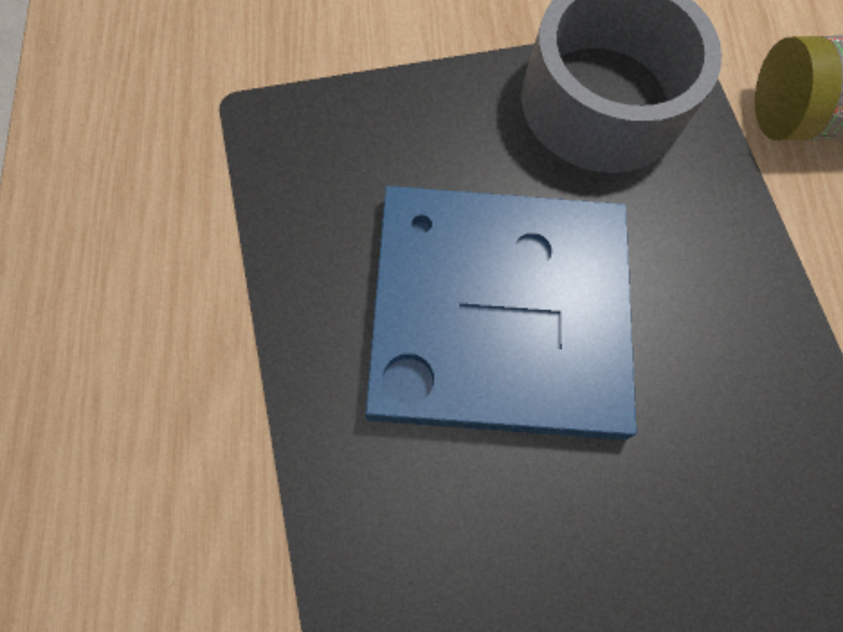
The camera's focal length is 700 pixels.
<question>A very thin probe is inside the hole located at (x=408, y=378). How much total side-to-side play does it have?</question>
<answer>1.0 inches.</answer>
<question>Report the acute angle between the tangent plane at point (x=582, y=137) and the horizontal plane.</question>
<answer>90°.</answer>
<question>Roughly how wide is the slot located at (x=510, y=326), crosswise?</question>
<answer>0.8 inches.</answer>
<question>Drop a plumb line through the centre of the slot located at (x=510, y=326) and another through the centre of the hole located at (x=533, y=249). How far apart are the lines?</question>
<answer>1.7 inches.</answer>
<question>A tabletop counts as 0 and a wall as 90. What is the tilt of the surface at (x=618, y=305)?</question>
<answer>0°.</answer>
